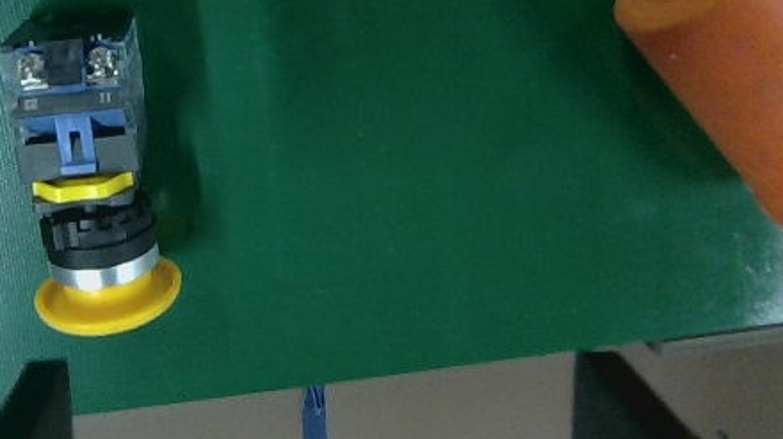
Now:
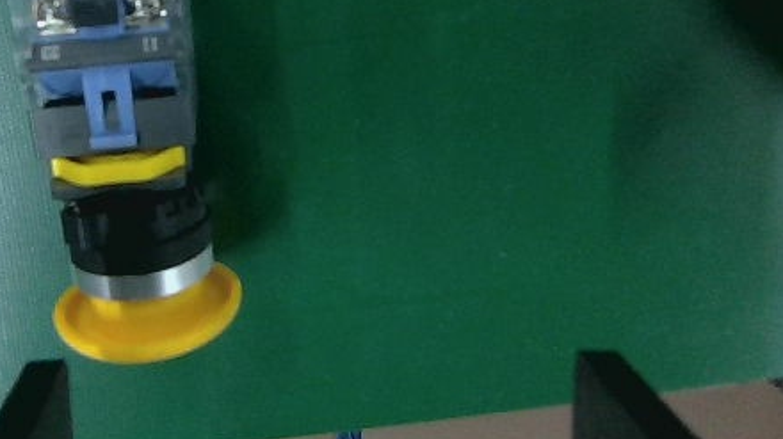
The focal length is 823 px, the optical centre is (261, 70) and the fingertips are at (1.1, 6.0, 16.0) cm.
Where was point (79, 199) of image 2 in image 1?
[53, 212]
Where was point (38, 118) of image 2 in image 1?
[22, 152]
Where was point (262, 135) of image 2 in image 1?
[198, 157]
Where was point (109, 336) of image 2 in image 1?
[77, 316]
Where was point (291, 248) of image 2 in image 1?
[221, 244]
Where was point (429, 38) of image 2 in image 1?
[328, 80]
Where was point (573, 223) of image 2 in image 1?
[447, 224]
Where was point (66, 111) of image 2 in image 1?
[43, 146]
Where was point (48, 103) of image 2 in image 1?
[29, 140]
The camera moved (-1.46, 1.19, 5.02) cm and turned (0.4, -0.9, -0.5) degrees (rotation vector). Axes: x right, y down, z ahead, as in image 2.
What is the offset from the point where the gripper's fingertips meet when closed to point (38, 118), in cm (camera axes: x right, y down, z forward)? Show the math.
Match in image 1: (22, 152)
Lens distortion: small
With the camera's turn undone = (22, 152) rotated by (-0.4, 0.9, 0.5) degrees = (35, 155)
Parallax in y = 155 - 118 = 37 px
Pixels from centre = 155 - 70 = 85 px
Depth = (focal length × move down - pixels from centre × move ahead) / parallax = (823 × 1.19 - 85 × 5.02) / 37 = (979.37 - 426.7) / 37 = 552.67 / 37 = 14.9 cm
Right of the camera = (x - centre x) × depth / focal length = (38 - 261) × 14.9 / 823 = -4.0 cm
Down from the camera = (y - centre y) × depth / focal length = (118 - 70) × 14.9 / 823 = 0.9 cm
Offset = (right, down, depth) - fingertips = (-4.0, 0.9, 14.9) - (1.1, 6.0, 16.0) = (-5.1, -5.1, -1.1) cm
Is that point where the fingertips would close? no
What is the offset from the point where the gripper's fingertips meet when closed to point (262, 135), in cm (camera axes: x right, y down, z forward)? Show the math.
Match in image 1: (198, 157)
Lens distortion: small
With the camera's turn undone = (198, 157) rotated by (-0.4, 0.9, 0.5) degrees = (210, 162)
Parallax in x = 210 - 262 = -52 px
Pixels from centre = 210 - 261 = -51 px
Depth = (focal length × move right - pixels from centre × move ahead) / parallax = (823 × (-1.46) - (-51) × 5.02) / (-52) = (-1201.58 - (-256.02)) / (-52) = -945.56 / (-52) = 18.2 cm
Right of the camera = (x - centre x) × depth / focal length = (262 - 261) × 18.2 / 823 = 0.0 cm
Down from the camera = (y - centre y) × depth / focal length = (135 - 70) × 18.2 / 823 = 1.4 cm
Offset = (right, down, depth) - fingertips = (0.0, 1.4, 18.2) - (1.1, 6.0, 16.0) = (-1.1, -4.6, 2.2) cm
Is that point where the fingertips would close? no
